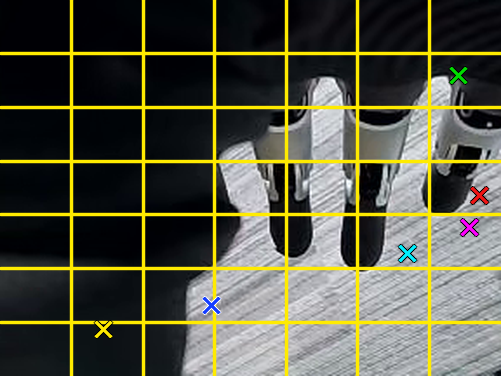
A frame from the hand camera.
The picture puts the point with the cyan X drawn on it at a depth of 0.57 m.
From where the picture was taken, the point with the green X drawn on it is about 0.08 m away.
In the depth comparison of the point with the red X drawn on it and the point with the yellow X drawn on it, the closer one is the point with the yellow X drawn on it.
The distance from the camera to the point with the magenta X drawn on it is 0.54 m.
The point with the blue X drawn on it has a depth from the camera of 0.69 m.
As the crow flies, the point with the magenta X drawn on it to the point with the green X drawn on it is 0.50 m.
